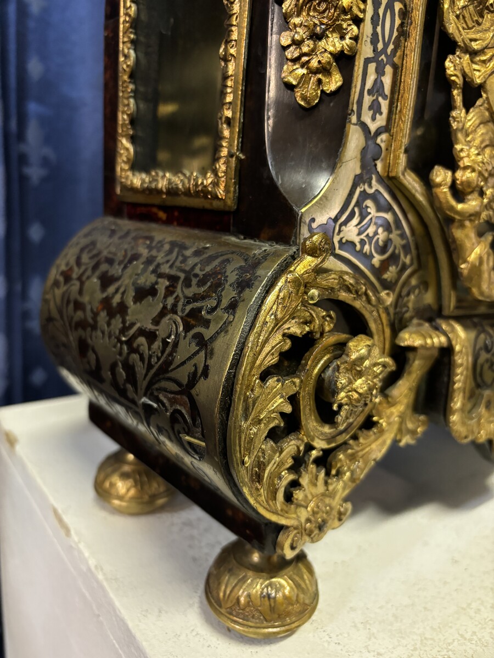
Judging by the image, how wide do you think the gilt bronze foot located at x=260, y=591 is, in millimetres? Answer in JSON.
Answer:
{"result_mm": 46}
How much does the pierced bronze scrollwork located at x=294, y=389 measure along its longest side, in millimetres? Answer in JSON.
Answer:
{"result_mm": 122}
Q: distance between the gilt bronze foot located at x=260, y=591 and the pierced bronze scrollwork located at x=294, y=389, in millimetres? Answer in JSON.
Answer:
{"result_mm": 90}
